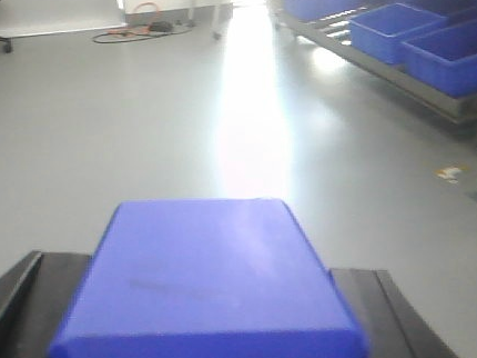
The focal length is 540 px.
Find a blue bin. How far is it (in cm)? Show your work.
Location: (207, 336)
Edges: (56, 336), (364, 336)
Size in the image = 364 - 56 = 308 px
True size ~ 4.2 cm
Depth = focal length * true size / size in the image = 540 * 4.2 / 308 = 7.4 cm
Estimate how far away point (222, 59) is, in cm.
356.2
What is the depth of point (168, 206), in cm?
11.4
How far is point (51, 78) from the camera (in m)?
3.458
